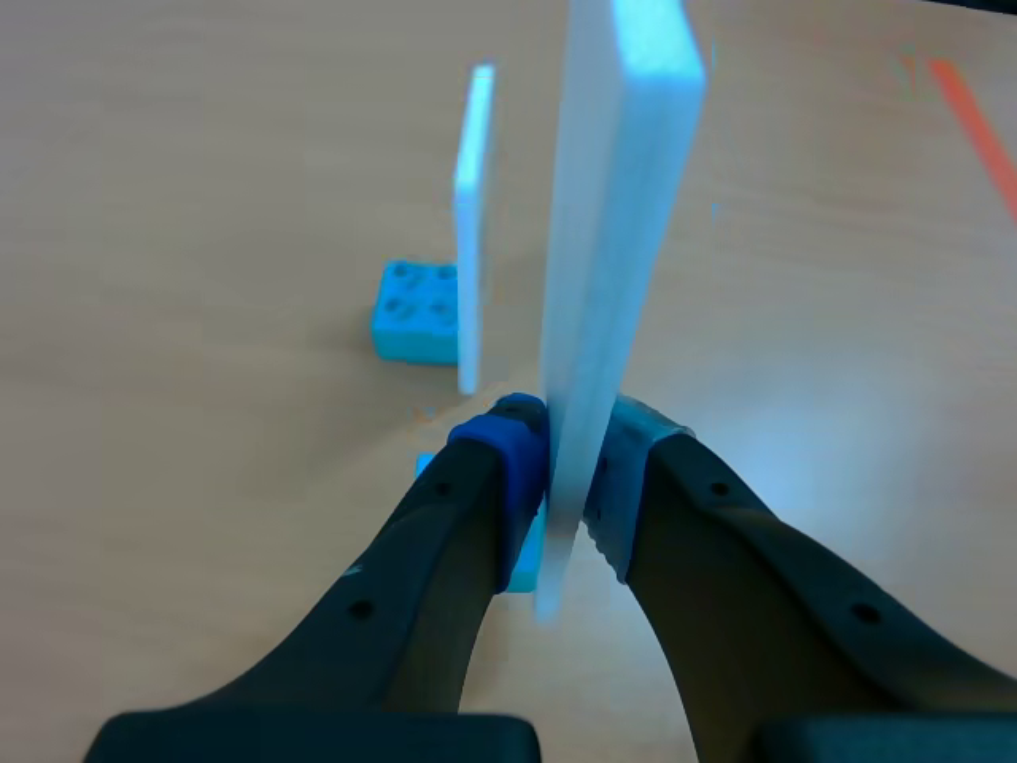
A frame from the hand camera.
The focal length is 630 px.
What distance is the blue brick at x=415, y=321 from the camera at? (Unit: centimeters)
roughly 21.1 cm

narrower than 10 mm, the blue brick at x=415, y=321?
no

